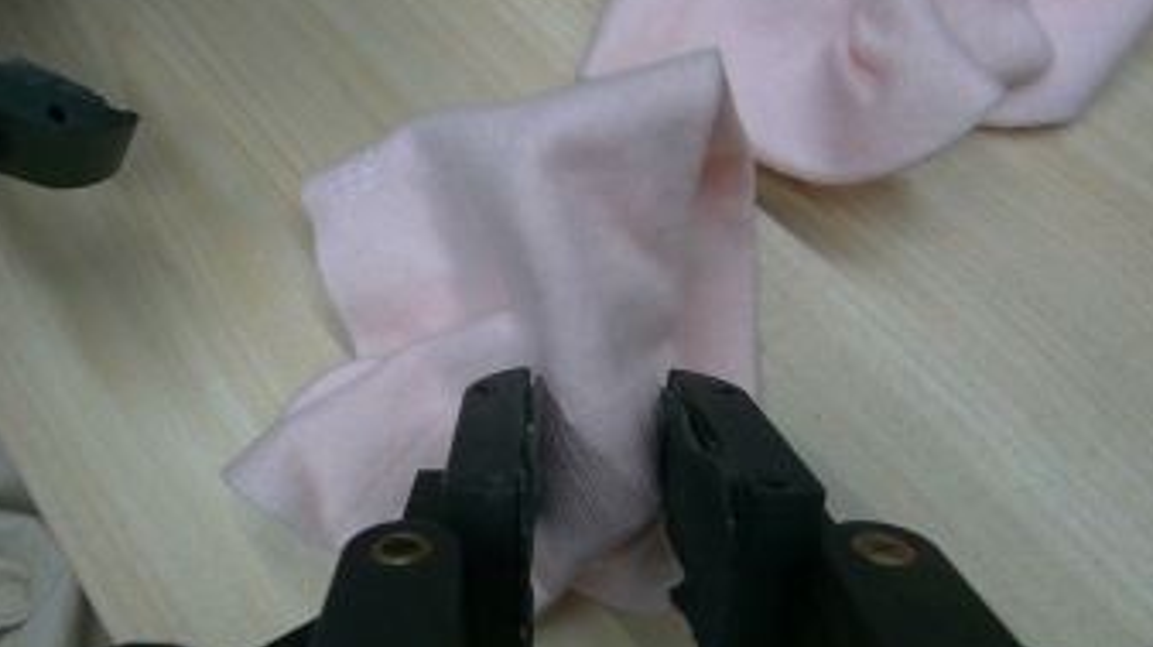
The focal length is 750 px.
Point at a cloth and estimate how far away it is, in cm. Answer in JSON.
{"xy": [535, 227], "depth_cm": 11.1}
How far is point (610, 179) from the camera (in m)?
0.096
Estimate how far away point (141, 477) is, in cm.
14.2
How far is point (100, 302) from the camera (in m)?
0.153
